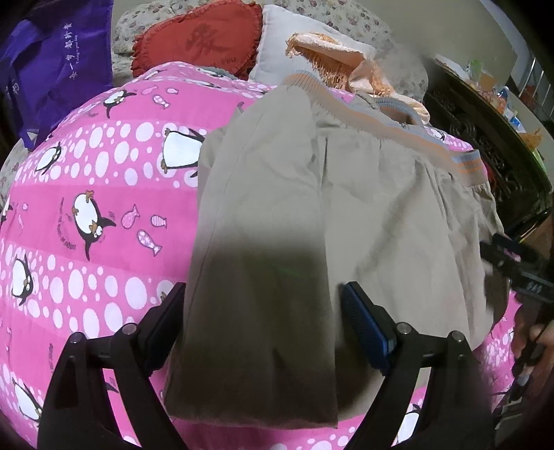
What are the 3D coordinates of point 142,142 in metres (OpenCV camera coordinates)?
(-0.105, -0.072, 0.150)

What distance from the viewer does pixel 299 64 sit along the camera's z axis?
454 mm

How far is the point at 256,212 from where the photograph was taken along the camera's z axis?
0.104m

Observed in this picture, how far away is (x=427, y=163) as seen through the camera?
0.160 m

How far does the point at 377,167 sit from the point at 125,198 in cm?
20.7

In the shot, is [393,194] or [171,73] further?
[171,73]

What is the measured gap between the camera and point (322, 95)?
0.158 meters

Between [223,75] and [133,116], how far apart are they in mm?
259

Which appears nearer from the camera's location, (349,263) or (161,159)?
(349,263)

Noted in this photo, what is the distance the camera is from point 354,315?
93 millimetres

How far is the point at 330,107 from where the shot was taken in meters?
0.159

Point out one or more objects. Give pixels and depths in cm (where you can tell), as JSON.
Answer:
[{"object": "pink penguin blanket", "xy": [87, 215], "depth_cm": 13.8}, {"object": "purple bag", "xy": [45, 69]}, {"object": "beige jacket", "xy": [346, 208], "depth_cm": 13.5}]

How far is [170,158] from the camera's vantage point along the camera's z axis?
0.151 metres

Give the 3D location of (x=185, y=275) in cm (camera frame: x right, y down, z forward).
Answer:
(-6.0, 3.6, 14.8)

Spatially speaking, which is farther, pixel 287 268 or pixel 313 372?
pixel 287 268

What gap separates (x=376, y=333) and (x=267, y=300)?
49 mm

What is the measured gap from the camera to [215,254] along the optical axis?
0.316 feet

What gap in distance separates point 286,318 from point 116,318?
12.8 cm
